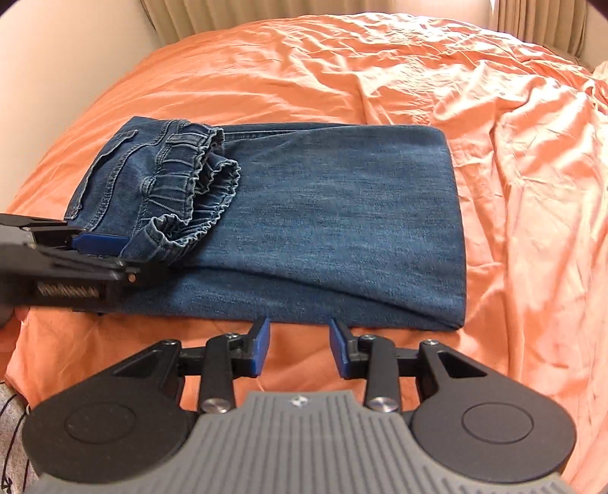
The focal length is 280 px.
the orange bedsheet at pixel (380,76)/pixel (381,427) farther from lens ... The orange bedsheet at pixel (380,76).
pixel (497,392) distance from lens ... 5.2 centimeters.
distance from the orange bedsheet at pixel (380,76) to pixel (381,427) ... 46.1 centimeters.
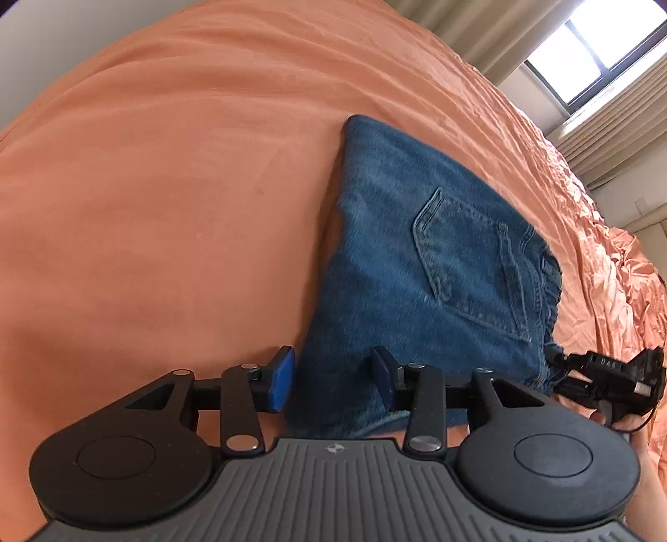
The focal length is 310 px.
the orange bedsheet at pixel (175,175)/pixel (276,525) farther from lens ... The orange bedsheet at pixel (175,175).
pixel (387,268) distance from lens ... 18.4 centimeters.
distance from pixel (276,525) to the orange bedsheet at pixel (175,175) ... 17.6 centimeters.
